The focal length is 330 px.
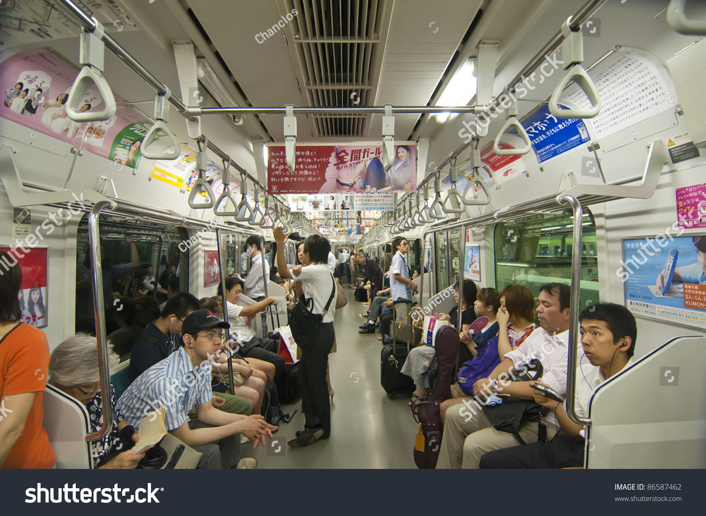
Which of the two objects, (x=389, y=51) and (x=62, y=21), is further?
(x=389, y=51)

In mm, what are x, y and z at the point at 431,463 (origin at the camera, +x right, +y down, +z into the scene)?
(638, 1677, 2727)

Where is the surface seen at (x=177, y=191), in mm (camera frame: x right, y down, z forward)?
(-2505, -945, 4785)

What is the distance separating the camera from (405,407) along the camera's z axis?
4.15 meters

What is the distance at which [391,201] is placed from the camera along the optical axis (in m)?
8.88

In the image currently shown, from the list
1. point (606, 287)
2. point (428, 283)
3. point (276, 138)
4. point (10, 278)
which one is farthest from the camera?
point (428, 283)

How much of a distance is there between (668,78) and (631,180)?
0.66 m

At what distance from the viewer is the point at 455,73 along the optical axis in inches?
132

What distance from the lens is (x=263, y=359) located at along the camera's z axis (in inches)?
163

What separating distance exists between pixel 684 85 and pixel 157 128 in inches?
125

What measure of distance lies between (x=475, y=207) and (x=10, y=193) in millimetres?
5395

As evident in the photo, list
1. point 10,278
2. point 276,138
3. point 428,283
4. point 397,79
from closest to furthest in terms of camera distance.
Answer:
1. point 10,278
2. point 397,79
3. point 276,138
4. point 428,283

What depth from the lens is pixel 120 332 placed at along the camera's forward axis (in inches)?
126

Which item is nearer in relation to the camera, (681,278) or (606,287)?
(681,278)

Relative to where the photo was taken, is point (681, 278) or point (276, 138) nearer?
point (681, 278)

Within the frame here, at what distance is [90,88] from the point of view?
296 centimetres

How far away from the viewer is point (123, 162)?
357 cm

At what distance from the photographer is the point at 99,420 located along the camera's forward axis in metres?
1.88

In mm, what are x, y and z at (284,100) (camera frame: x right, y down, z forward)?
(-798, -1830, 3904)

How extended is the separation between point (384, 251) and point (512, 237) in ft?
22.8

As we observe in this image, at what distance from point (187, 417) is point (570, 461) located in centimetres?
231

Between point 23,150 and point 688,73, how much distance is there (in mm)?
4179

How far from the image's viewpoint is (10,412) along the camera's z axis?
54.4 inches
